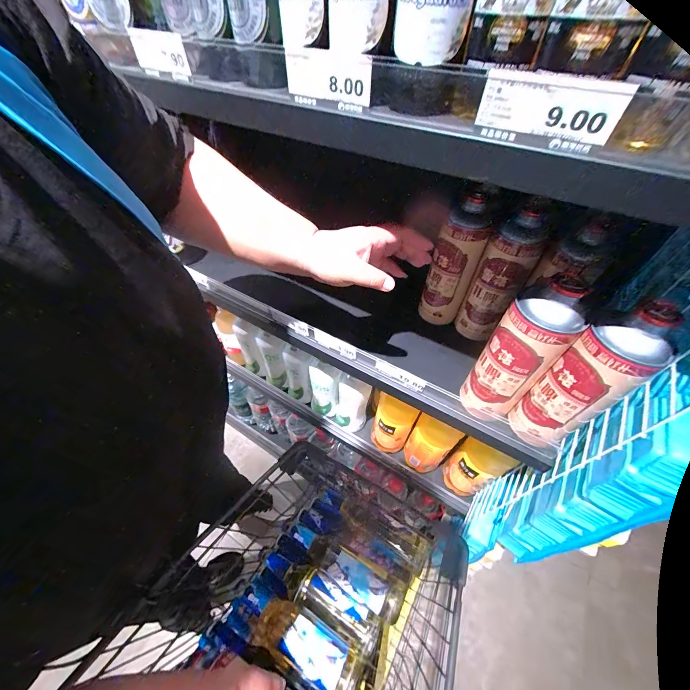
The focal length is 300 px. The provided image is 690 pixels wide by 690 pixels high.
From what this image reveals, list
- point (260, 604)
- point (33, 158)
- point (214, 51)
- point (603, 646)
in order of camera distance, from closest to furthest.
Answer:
1. point (33, 158)
2. point (214, 51)
3. point (260, 604)
4. point (603, 646)

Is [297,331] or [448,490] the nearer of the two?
[297,331]

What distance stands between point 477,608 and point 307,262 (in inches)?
50.06

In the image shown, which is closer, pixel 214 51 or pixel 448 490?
pixel 214 51

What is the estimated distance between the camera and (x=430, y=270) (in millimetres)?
548

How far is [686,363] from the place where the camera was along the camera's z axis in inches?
12.51

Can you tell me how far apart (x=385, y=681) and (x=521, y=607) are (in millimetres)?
694

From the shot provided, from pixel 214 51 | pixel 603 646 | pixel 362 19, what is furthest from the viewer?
pixel 603 646

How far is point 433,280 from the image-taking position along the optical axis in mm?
556

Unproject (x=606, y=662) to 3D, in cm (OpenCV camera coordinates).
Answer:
(79.9, 97.1, 91.0)

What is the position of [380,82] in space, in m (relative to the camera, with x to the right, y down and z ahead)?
(0.031, -0.228, 0.259)

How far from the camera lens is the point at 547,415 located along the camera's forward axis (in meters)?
0.41

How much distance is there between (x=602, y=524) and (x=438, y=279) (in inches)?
16.38

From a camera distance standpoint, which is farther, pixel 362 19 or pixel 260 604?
pixel 260 604

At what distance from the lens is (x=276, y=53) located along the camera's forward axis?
28.3 cm

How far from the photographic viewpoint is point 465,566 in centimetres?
48.9

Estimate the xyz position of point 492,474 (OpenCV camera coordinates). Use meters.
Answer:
(0.298, 0.261, 0.599)

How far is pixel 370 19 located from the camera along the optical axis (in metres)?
0.24

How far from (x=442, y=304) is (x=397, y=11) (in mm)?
417

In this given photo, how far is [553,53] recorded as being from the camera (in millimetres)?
203

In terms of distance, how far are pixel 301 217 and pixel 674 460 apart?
0.47 metres

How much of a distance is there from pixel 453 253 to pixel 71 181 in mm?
478

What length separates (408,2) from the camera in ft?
0.74
